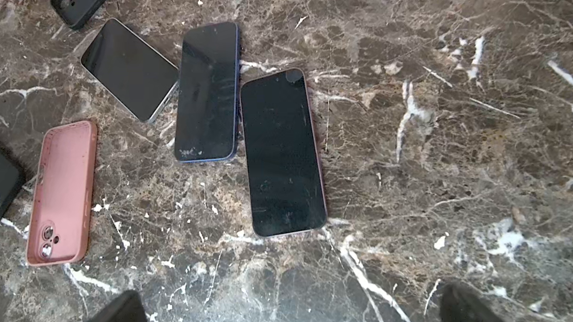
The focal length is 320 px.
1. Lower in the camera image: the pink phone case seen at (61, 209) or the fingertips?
The fingertips
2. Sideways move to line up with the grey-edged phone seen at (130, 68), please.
Left by 19.2 cm
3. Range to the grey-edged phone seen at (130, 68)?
37.7 cm
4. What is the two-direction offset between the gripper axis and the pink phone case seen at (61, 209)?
Left by 26.6 cm, down by 15.7 cm
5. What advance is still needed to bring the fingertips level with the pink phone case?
22.5 cm
